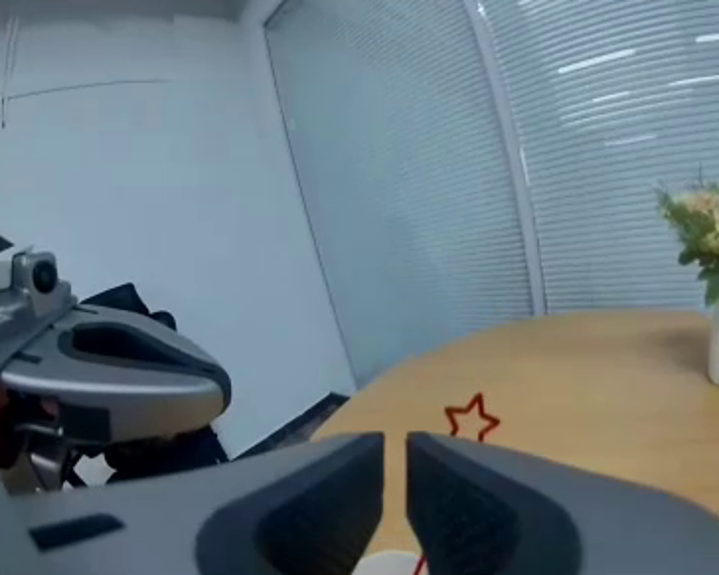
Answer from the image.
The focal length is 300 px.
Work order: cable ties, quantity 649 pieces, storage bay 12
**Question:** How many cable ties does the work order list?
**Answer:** The work order lists 649 pieces.

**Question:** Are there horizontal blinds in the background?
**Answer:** Yes, there are horizontal blinds behind the table.

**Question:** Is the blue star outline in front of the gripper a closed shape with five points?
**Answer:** The star outline has five points, but it is red, not blue.

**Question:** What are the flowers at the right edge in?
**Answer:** In a white vase

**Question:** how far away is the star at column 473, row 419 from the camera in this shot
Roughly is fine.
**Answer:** 46 centimeters

